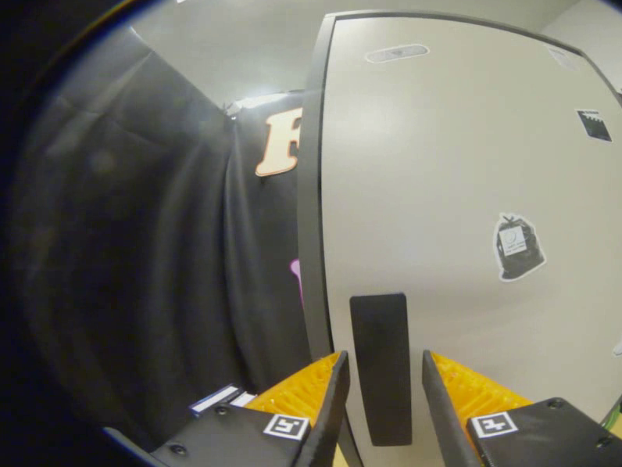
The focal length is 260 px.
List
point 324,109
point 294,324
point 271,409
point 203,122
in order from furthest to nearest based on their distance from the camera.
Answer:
1. point 203,122
2. point 294,324
3. point 324,109
4. point 271,409

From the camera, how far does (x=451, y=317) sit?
5.37 inches

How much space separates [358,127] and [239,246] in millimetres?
786

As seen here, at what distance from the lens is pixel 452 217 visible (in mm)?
144

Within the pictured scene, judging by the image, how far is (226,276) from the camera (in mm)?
880

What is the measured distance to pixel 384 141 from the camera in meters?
0.164

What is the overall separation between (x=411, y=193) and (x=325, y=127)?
0.088 meters

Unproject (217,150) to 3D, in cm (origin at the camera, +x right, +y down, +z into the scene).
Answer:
(-42.6, -39.8, 100.4)

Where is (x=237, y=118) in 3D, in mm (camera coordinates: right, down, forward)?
(-397, -619, 1094)

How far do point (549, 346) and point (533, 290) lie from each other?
5.8 cm

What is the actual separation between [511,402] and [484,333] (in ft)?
0.269

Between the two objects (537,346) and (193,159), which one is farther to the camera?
(193,159)

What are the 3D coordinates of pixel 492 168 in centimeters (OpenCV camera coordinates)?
(11.9, -5.5, 13.7)

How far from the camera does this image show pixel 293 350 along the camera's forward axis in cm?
74.1

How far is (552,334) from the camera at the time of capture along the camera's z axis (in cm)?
10.7

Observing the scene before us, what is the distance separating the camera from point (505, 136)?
0.444 ft

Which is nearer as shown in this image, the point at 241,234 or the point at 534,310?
the point at 534,310

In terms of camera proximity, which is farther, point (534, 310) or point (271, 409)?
point (534, 310)

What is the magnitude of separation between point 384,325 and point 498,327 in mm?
79

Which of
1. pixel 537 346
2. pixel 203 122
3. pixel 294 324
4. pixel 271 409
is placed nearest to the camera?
pixel 271 409

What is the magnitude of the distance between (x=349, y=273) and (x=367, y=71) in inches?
7.56

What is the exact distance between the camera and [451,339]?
134mm

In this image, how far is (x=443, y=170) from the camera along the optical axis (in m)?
0.149
